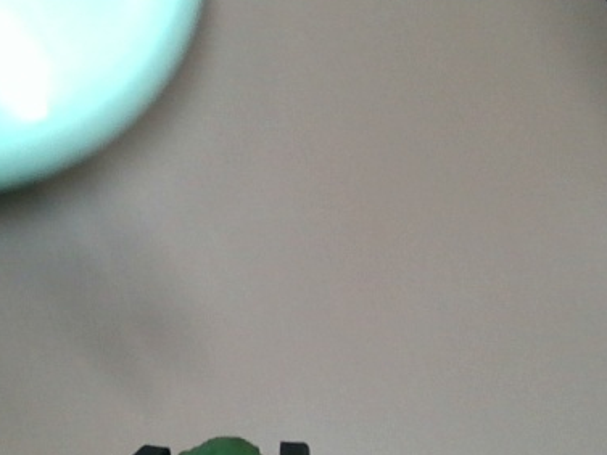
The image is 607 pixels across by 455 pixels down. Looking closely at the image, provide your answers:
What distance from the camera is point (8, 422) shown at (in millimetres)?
224

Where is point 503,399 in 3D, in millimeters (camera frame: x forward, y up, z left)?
(269, -74, -85)

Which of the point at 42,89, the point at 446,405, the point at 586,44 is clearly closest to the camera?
the point at 42,89

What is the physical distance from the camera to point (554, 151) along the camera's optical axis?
0.969 feet

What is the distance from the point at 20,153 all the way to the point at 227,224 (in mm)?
84

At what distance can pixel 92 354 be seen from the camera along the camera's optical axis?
23.5cm

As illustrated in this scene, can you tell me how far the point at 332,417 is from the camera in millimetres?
251

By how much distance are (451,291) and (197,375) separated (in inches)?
4.48

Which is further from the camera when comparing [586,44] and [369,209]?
[586,44]

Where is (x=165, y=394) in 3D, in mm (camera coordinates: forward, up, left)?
(238, -66, 54)

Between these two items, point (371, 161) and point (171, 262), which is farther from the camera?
point (371, 161)

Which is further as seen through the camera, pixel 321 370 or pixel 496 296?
pixel 496 296

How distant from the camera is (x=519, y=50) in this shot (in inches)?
11.86

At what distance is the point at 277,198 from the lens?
0.26m

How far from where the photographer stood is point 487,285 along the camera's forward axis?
27.6 cm

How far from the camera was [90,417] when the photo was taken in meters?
0.23

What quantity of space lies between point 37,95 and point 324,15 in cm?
12.7

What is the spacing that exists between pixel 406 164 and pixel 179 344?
124 millimetres

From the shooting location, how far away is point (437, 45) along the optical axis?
0.29 metres

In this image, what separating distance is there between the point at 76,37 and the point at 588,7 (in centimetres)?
23.8

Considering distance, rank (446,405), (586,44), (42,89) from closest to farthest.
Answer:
(42,89) → (446,405) → (586,44)

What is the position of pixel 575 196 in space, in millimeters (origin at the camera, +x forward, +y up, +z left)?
(293, 13, -123)

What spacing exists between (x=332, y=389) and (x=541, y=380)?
0.307ft
